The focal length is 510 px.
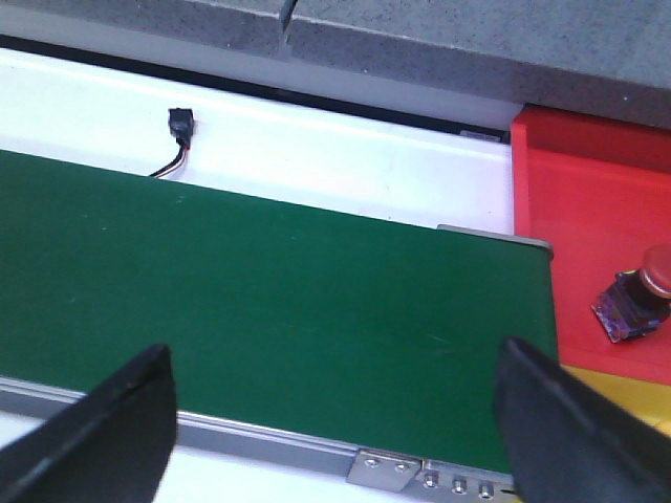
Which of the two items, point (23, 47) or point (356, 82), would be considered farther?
point (23, 47)

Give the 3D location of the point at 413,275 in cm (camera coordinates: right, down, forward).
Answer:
(5.1, 2.3, 32.5)

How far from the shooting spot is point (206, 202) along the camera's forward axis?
1.126 ft

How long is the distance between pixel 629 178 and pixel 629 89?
0.322 feet

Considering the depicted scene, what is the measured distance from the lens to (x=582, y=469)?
83 mm

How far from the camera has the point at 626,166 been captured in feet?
1.61

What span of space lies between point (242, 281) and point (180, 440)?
0.332 feet

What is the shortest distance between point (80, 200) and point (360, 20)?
0.26 m

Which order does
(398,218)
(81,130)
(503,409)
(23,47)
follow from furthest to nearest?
1. (23,47)
2. (81,130)
3. (398,218)
4. (503,409)

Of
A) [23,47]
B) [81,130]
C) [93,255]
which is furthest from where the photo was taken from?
[23,47]

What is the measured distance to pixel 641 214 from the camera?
0.46 m

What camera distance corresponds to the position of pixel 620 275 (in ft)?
1.22

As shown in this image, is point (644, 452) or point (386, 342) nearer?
point (644, 452)

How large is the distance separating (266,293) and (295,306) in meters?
0.02

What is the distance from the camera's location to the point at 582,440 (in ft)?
0.27

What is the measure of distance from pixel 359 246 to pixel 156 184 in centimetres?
14.2

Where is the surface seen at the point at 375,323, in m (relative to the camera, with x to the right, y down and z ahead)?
(0.026, 0.050, 0.304)

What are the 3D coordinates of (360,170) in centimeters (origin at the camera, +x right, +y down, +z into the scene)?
(2.5, -6.2, 46.6)

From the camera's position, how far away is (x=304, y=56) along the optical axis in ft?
1.49

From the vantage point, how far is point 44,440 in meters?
0.07

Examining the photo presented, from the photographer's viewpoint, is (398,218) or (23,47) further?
(23,47)

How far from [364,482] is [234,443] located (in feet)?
0.27

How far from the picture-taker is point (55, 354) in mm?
279
